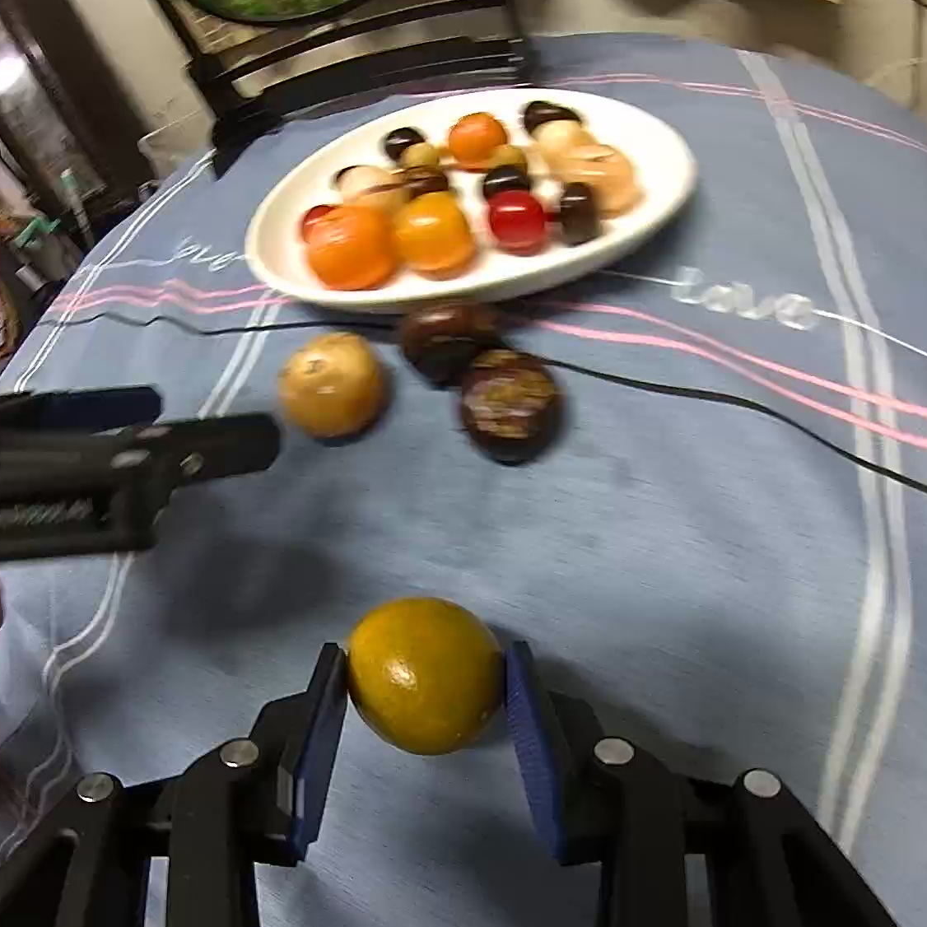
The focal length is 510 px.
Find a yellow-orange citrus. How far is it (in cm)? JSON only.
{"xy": [426, 674], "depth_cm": 10.7}
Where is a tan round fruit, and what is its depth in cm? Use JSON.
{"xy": [333, 386], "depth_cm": 18.8}
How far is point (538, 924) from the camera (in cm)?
11.3
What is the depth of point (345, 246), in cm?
20.7
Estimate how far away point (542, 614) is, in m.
0.15
